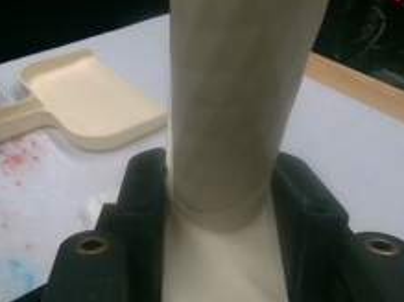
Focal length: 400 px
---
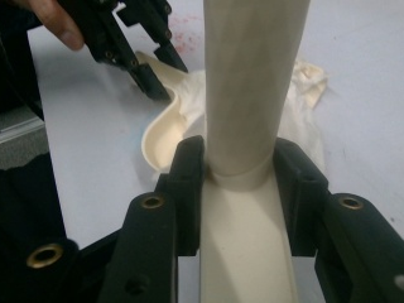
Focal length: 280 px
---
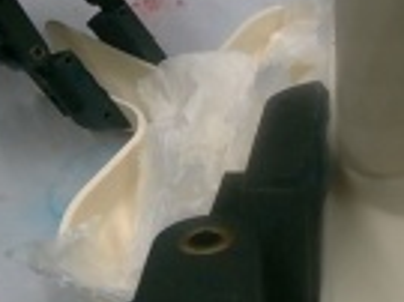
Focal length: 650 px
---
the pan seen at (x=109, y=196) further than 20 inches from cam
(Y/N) N
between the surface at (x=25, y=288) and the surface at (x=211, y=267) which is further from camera The surface at (x=25, y=288) is farther.
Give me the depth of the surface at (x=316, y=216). I'd say 3.2 inches.
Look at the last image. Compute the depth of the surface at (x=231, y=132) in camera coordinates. The camera is 10.0 inches from the surface at (x=231, y=132).
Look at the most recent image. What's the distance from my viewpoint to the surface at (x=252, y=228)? Looks like 2.9 inches.
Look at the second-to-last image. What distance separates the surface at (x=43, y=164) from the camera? It's 12.5 inches away.
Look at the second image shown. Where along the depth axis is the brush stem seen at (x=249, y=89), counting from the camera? Roughly 2.7 inches from the viewpoint.
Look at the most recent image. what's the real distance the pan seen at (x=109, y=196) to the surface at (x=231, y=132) I get 2.0 inches.
